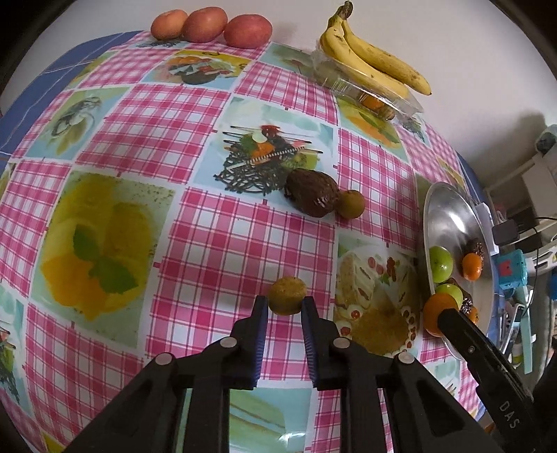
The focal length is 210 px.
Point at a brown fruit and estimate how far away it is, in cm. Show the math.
Position in the image: (351, 206)
Endpoints: (346, 219), (356, 190)
Apparent span = √((356 − 346)² + (219 − 190)²) = 31 px
Actual span ≈ 2.6 cm
Distance = focal length × actual span ÷ apparent span = 210 × 2.6 ÷ 31 = 17.6 cm
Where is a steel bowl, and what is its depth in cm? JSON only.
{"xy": [451, 222], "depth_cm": 25.2}
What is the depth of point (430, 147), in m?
0.325
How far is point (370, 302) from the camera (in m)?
0.167
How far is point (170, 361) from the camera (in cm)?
6.3
